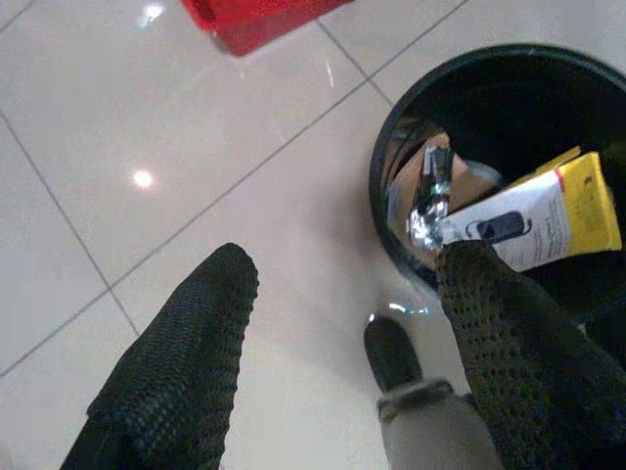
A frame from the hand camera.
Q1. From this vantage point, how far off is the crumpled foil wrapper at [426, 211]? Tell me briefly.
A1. The crumpled foil wrapper at [426, 211] has a depth from the camera of 19.7 inches.

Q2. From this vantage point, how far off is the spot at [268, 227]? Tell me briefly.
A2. The spot at [268, 227] has a depth from the camera of 24.8 inches.

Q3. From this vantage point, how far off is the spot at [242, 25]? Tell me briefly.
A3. The spot at [242, 25] has a depth from the camera of 24.0 inches.

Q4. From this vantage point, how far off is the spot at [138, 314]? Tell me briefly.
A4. The spot at [138, 314] has a depth from the camera of 25.4 inches.

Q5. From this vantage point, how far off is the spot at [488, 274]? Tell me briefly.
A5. The spot at [488, 274] has a depth from the camera of 3.2 inches.

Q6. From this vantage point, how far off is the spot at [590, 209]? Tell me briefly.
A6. The spot at [590, 209] has a depth from the camera of 15.3 inches.

